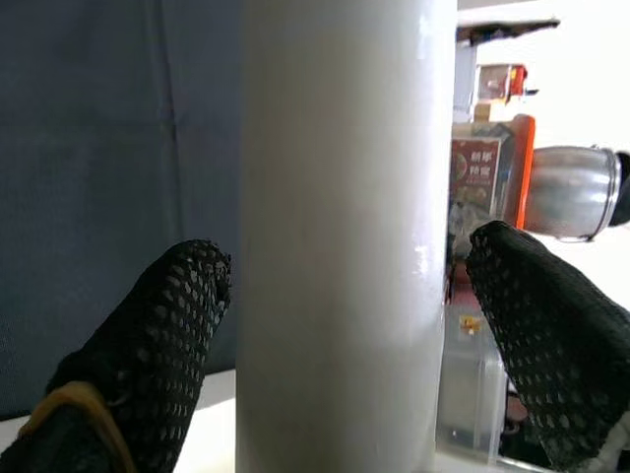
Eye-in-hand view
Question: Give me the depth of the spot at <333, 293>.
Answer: 0.064 meters.

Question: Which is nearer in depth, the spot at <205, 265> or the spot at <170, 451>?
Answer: The spot at <170, 451>.

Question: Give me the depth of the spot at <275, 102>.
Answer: 0.067 meters.

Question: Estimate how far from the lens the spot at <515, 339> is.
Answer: 0.074 meters.

